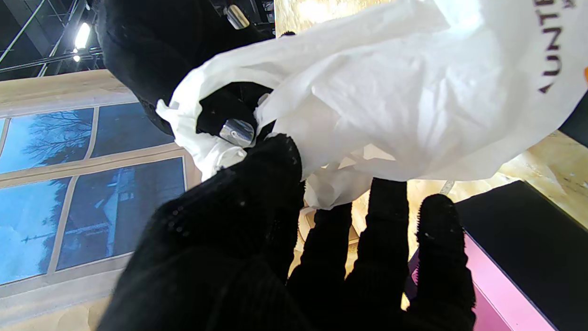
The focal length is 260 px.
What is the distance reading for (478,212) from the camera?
6.93 inches

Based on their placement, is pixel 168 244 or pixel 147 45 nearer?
pixel 168 244

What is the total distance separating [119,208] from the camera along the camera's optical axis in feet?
1.75

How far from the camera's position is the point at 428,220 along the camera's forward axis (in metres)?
0.12

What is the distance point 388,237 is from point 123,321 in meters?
0.11

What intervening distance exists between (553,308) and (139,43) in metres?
0.26

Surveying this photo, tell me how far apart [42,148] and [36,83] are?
361mm

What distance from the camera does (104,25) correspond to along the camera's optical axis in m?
0.13

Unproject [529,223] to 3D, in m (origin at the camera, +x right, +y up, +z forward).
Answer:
(0.157, -0.039, 0.168)

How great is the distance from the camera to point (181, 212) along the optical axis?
60 mm

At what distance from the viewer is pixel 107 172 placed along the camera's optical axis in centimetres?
61.3

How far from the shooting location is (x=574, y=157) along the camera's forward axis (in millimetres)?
163

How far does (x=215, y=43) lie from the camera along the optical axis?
0.16 metres

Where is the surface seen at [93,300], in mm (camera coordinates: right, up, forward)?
(-319, -214, 402)

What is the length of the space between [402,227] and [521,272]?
0.277 ft

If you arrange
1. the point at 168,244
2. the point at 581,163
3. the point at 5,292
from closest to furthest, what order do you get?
1. the point at 168,244
2. the point at 581,163
3. the point at 5,292

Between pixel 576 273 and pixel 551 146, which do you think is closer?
pixel 576 273

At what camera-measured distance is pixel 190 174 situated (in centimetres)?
61.6

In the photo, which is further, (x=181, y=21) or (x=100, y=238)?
(x=100, y=238)

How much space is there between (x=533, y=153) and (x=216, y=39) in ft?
0.77

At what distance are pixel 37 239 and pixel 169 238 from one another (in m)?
0.63

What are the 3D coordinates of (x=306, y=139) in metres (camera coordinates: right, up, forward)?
(0.005, 0.011, 0.110)

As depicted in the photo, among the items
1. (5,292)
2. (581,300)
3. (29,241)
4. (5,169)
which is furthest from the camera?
(5,169)
